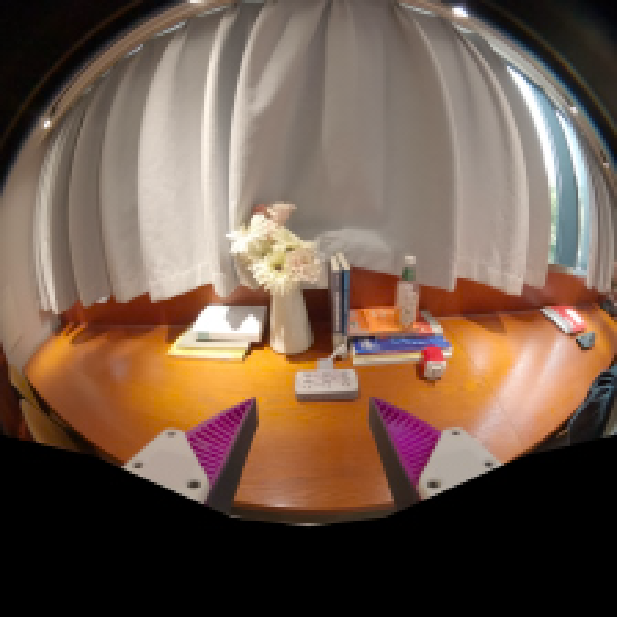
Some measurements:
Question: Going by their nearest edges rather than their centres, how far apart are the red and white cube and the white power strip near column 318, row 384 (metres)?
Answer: 0.169

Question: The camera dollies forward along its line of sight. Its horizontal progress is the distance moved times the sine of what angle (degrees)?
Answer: 63

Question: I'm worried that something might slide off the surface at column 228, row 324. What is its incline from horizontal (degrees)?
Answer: 10

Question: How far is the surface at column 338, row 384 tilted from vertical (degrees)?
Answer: 86

